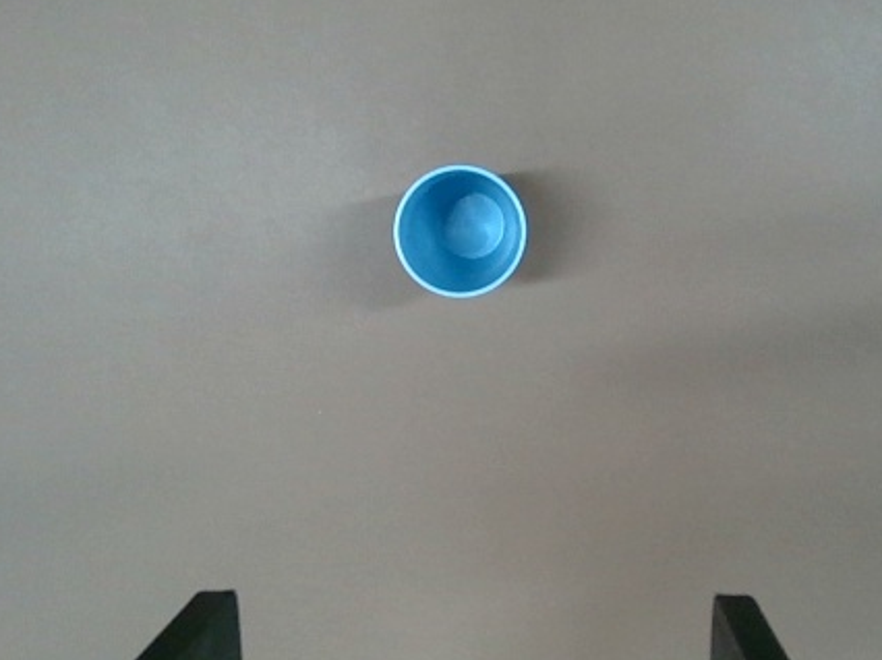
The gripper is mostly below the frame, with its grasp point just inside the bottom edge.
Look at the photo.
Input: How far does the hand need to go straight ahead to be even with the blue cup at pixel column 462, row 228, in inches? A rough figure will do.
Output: 16 inches.
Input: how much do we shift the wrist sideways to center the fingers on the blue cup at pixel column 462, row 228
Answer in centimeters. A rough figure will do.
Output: 3 centimeters to the left.
